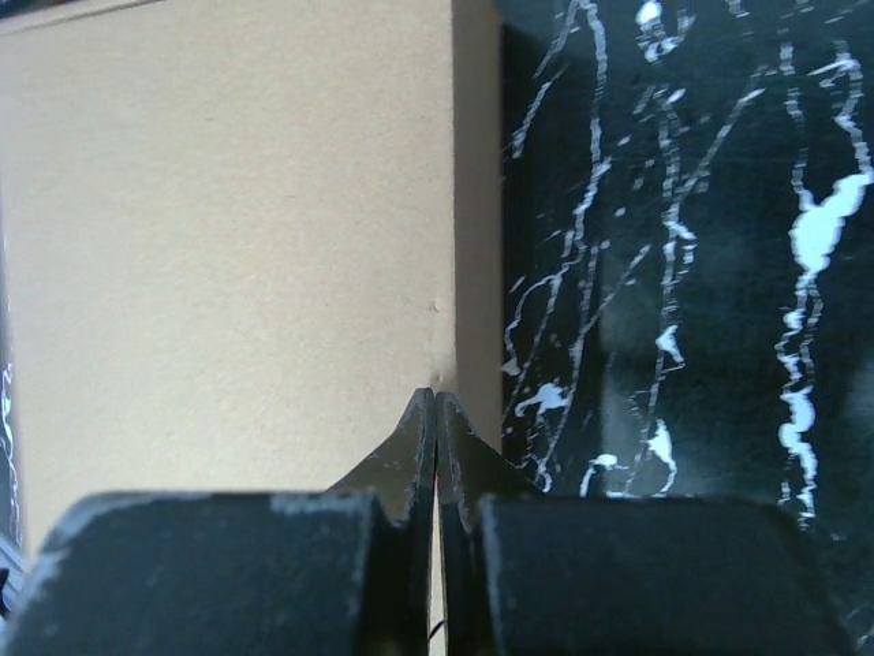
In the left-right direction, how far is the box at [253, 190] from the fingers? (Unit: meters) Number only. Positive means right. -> -0.066
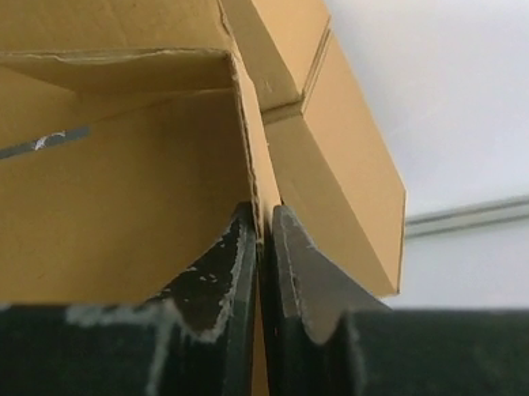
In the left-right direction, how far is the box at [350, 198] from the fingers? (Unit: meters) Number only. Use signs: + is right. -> 0.085
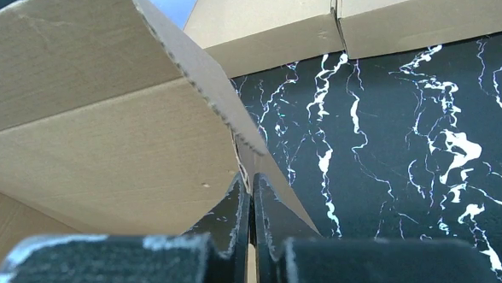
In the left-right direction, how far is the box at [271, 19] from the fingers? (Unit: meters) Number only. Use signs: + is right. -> 0.026
